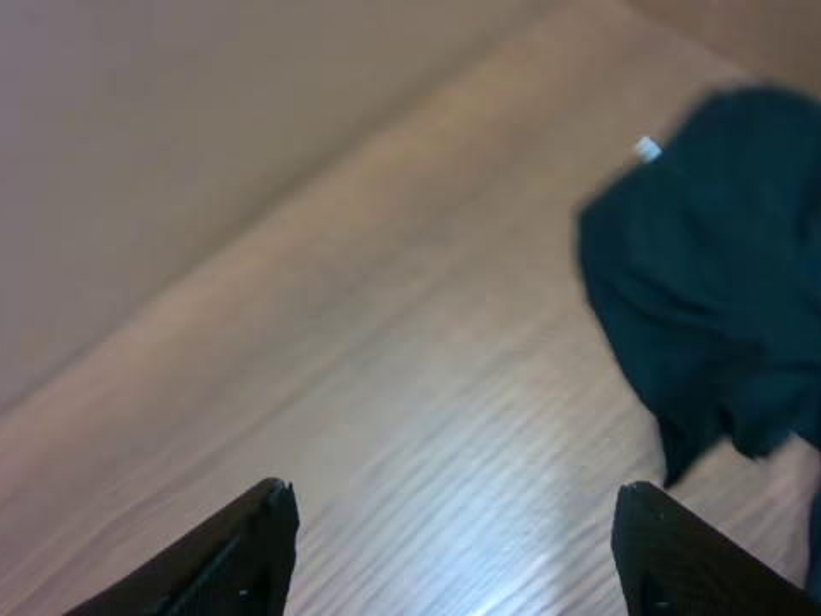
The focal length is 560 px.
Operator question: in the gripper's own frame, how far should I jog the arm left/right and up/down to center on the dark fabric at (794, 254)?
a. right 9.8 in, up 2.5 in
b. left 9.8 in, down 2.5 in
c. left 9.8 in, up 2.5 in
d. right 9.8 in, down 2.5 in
d. right 9.8 in, down 2.5 in
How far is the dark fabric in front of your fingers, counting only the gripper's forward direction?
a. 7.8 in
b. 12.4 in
b. 12.4 in
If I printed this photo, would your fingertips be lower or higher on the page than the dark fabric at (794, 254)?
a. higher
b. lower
b. lower
